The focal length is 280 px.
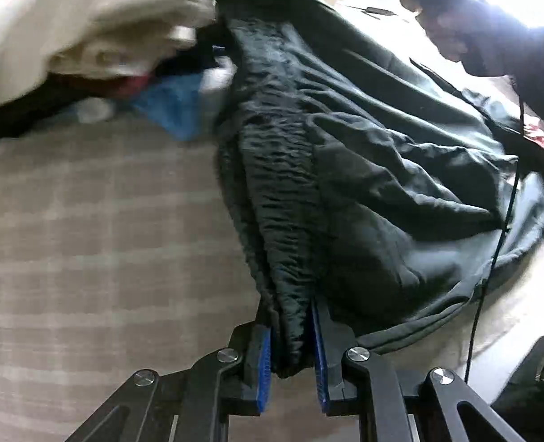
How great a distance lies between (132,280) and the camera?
15.0cm

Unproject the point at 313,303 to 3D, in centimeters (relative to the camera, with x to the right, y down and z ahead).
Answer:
(1.6, 3.3, 10.4)

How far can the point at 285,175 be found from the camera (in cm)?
12.9

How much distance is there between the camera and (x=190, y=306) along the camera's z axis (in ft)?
0.50

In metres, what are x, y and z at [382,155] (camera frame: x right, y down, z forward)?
(0.068, -0.041, 0.157)

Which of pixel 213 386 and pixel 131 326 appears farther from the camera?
pixel 131 326

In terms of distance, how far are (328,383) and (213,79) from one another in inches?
9.40

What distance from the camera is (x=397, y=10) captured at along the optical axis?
1.496 ft

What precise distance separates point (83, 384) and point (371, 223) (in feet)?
0.64

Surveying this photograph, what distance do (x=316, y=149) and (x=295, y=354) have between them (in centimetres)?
10.0

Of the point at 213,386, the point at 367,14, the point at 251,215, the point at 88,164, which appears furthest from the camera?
the point at 367,14

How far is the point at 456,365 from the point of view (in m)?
0.17

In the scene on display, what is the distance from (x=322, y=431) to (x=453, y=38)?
32.1 cm

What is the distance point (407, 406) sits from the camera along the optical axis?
5.7 centimetres

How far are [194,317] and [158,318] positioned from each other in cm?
2.2

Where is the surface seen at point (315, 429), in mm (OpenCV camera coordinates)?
(25, 133, 137)

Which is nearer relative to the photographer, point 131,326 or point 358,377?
point 358,377

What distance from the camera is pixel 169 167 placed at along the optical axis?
0.18 meters

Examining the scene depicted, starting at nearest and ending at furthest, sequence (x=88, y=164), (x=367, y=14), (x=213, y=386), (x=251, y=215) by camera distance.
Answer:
(x=213, y=386), (x=251, y=215), (x=88, y=164), (x=367, y=14)

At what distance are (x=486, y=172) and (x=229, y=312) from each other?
238 millimetres

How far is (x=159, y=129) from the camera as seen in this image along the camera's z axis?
0.19 m

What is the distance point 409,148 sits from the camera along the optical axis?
19.3 cm

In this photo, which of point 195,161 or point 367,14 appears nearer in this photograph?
point 195,161
